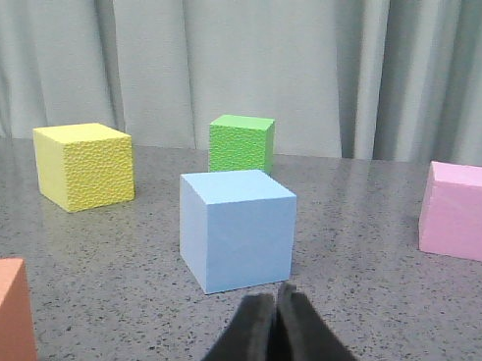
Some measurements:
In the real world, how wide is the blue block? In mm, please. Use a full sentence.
To fit around the blue block, the fingers should spread 81 mm.
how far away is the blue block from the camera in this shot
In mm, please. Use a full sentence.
The blue block appears at a camera distance of 293 mm.
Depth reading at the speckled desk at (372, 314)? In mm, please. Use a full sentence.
The estimated depth of the speckled desk from the camera is 293 mm.
